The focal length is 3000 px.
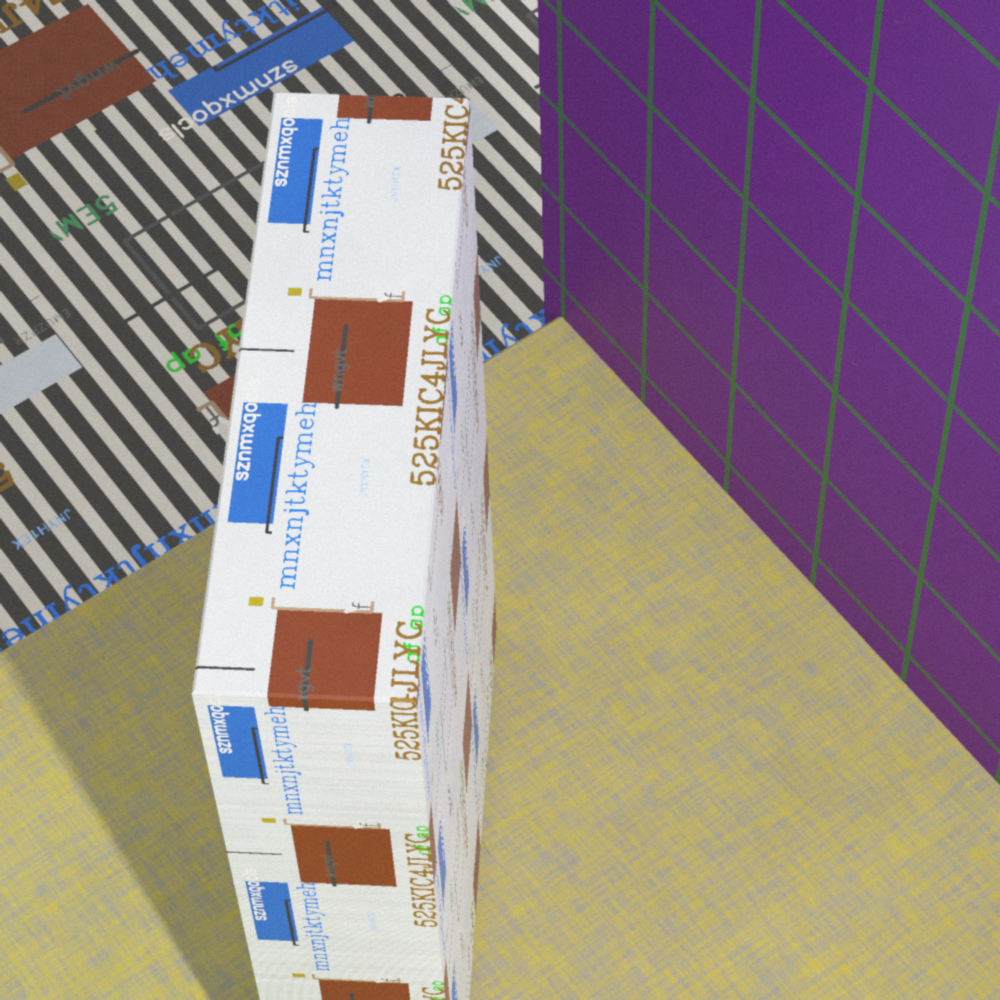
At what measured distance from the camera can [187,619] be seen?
3.626 ft

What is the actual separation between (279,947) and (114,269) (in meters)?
1.472

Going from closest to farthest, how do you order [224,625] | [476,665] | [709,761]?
[224,625] < [476,665] < [709,761]

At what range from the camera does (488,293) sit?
2272 mm

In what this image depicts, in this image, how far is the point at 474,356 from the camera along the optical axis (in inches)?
36.17

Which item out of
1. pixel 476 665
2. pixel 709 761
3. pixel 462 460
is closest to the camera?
pixel 462 460

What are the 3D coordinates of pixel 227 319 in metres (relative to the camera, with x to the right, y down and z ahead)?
(-0.206, -0.136, 2.265)

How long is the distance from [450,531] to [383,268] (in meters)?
0.078

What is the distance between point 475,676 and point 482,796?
0.080 m

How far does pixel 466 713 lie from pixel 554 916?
4.79 inches

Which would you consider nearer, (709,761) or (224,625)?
(224,625)

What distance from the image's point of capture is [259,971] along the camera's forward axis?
2.911 feet

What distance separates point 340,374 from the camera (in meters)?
0.802

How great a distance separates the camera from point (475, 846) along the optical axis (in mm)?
1020

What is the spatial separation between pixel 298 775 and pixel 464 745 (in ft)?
0.539

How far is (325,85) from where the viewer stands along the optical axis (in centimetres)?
239.1

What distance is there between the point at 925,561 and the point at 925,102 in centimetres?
20.9

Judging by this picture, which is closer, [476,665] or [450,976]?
[450,976]

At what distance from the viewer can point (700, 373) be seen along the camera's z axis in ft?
3.583

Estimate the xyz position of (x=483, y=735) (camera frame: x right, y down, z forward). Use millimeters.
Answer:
(-6, 82, 1043)

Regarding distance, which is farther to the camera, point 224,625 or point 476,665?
point 476,665

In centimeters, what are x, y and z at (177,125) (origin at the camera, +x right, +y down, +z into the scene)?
(-25.5, -29.6, 237.2)

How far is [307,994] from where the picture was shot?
2.949 feet
